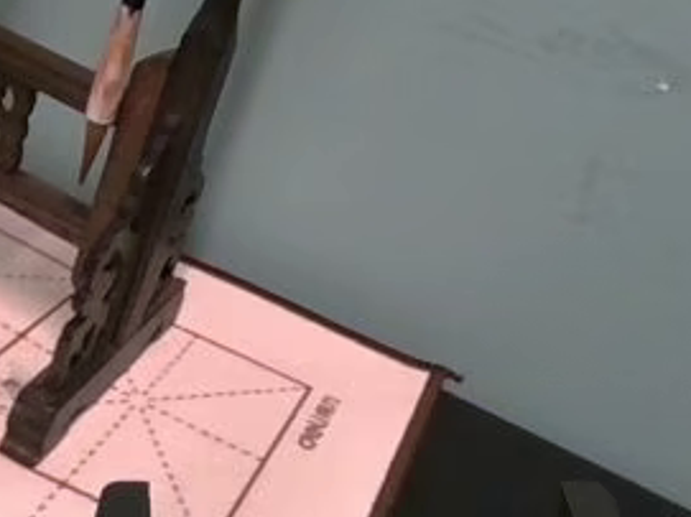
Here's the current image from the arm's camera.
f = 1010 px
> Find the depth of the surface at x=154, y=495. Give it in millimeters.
Roughly 323 millimeters.
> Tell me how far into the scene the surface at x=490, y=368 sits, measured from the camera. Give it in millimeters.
Roughly 443 millimeters.
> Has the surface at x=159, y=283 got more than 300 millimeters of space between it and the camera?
Yep.
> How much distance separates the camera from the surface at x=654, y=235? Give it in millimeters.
Roughly 403 millimeters.
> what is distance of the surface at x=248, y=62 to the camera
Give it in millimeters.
Roughly 420 millimeters.
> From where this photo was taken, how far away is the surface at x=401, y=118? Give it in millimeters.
Roughly 413 millimeters.
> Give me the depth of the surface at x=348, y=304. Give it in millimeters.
Roughly 450 millimeters.
